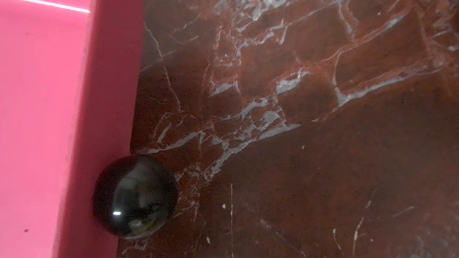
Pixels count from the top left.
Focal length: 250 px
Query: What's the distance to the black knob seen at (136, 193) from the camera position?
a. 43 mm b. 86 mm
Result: b
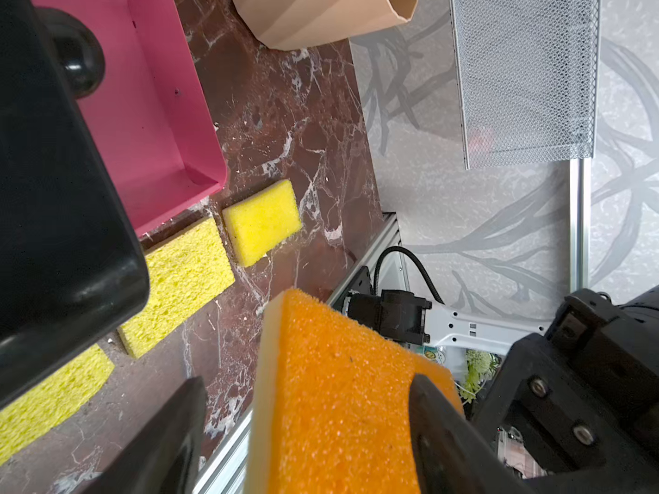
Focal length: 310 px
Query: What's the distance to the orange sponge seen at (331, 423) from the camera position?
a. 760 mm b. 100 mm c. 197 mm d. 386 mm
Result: b
